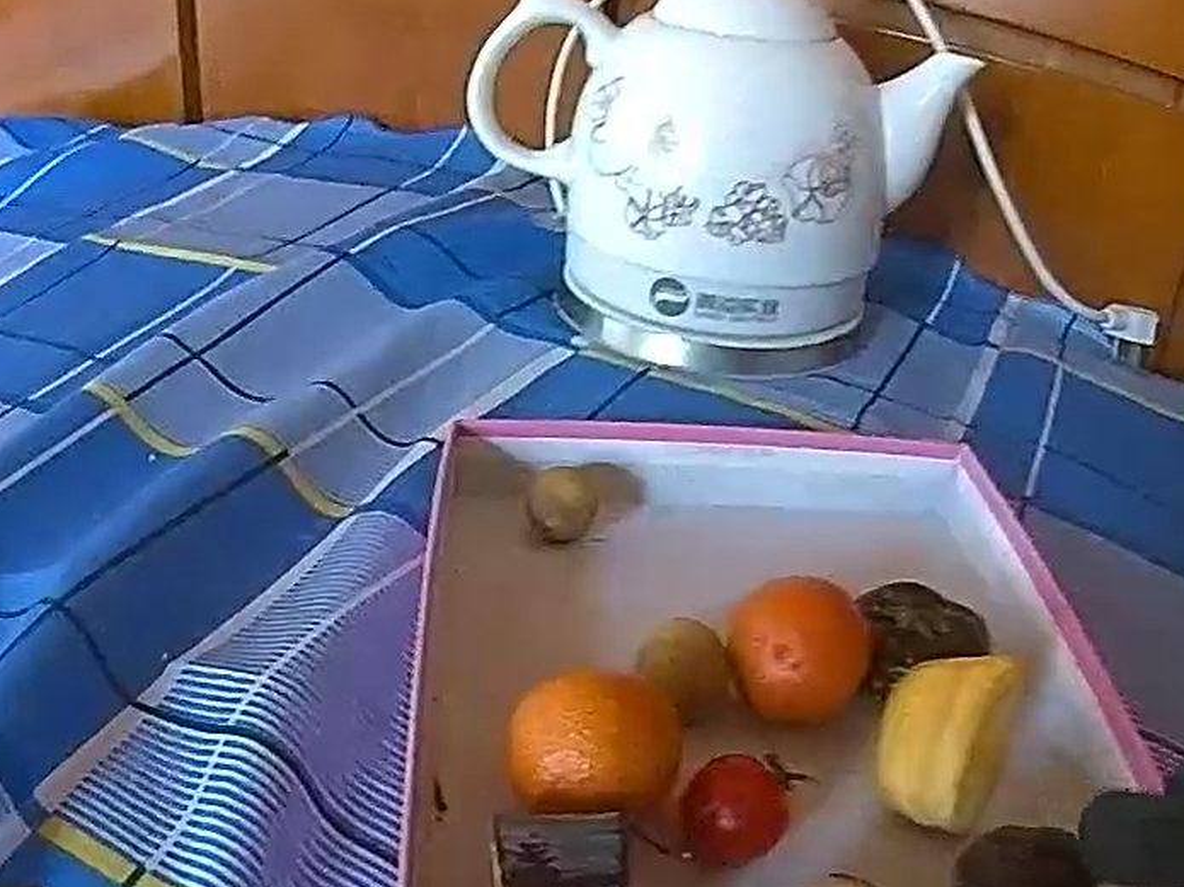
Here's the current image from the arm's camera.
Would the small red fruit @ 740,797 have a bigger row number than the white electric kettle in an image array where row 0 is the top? yes
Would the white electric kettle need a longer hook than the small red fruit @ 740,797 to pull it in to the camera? yes
